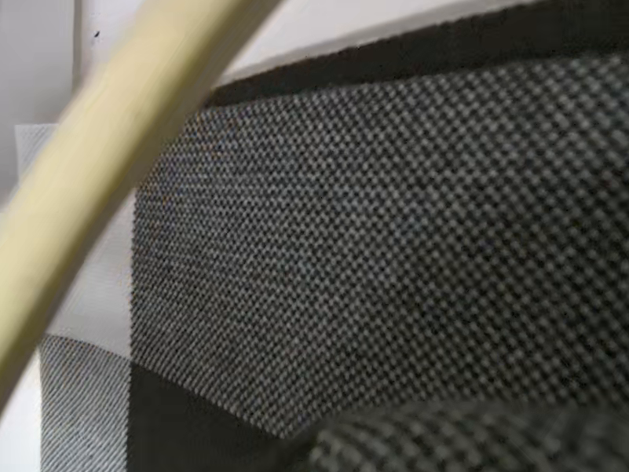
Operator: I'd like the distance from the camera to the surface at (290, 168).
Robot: 4.9 in
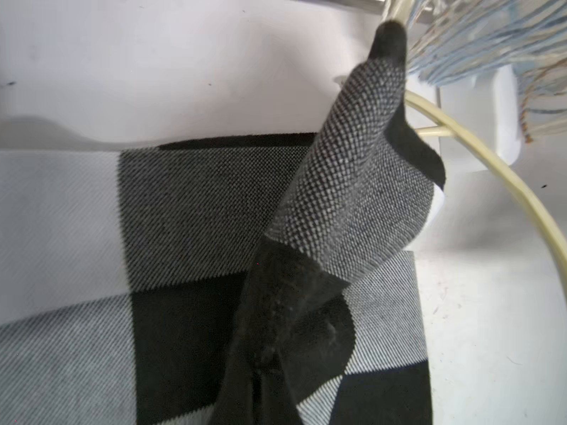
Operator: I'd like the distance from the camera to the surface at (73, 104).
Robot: 4.7 in
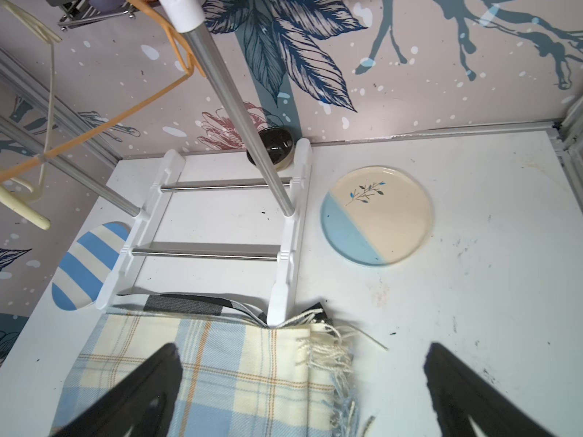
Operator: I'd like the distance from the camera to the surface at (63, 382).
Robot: 19.5 in
